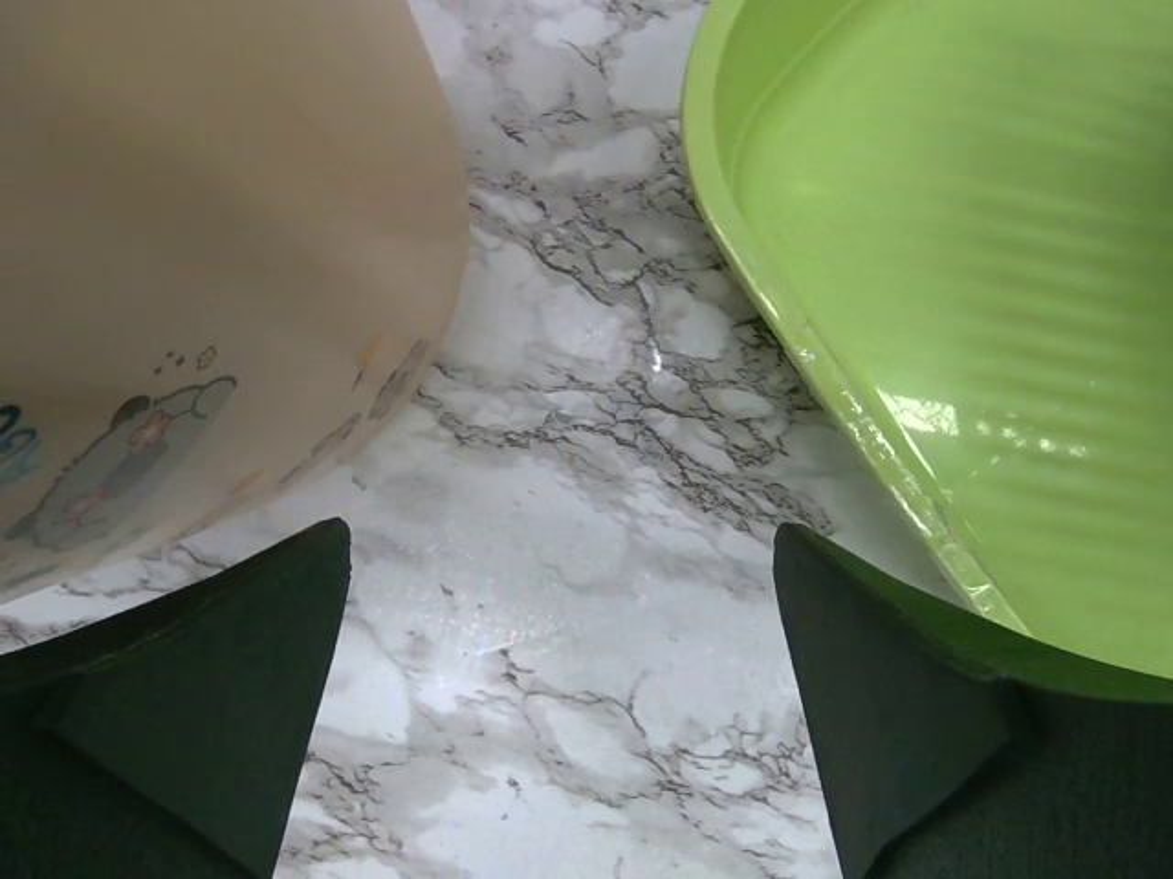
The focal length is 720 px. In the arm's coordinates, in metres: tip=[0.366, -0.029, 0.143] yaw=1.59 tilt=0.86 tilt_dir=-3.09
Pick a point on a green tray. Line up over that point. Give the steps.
Green tray: pixel (935, 178)
Spot straight below the gripper: (590, 491)
Gap right in the image ≈ 0.128 m
Gap up in the image ≈ 0.116 m
Image right, in the arm's axes = (cos(yaw), sin(yaw)) = (cos(1.59), sin(1.59)) = (-0.019, 1.000)
Image up, in the arm's axes = (-sin(yaw), cos(yaw)) = (-1.000, -0.019)
Move = gap right * image right + gap up * image up = 0.128 * (-0.019, 1.000) + 0.116 * (-1.000, -0.019) = (-0.118, 0.126) m
Target = tip + move = (0.366, -0.029) + (-0.118, 0.126) = (0.248, 0.097) m
Length of the move = sqrt((-0.118)^2 + 0.126^2) = 0.173 m
Lined up to begin with (within 0.02 m)? 0.173 >= 0.02, so no
